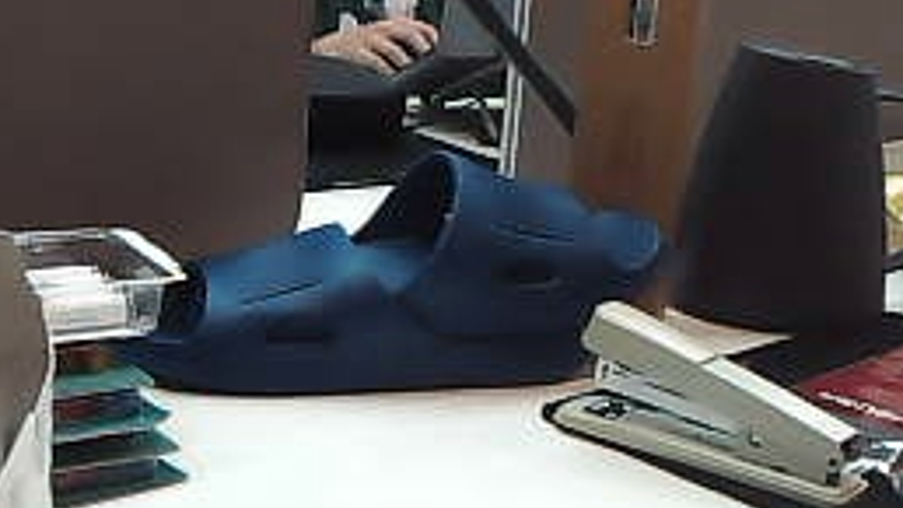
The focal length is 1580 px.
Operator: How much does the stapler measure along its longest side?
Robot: 14.0cm
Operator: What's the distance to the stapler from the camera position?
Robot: 80.3cm
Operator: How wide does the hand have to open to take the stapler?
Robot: 5.5cm
